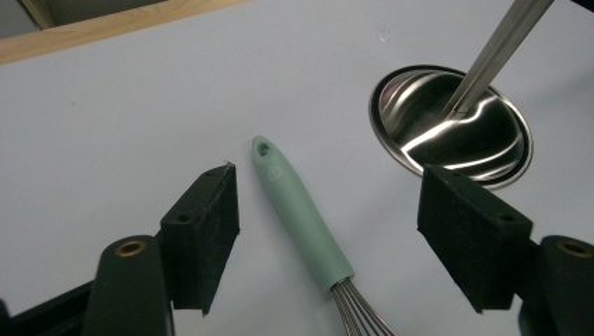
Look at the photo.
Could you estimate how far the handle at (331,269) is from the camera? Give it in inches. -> 6.8 in.
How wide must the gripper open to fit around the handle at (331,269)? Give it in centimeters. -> 2.3 cm.
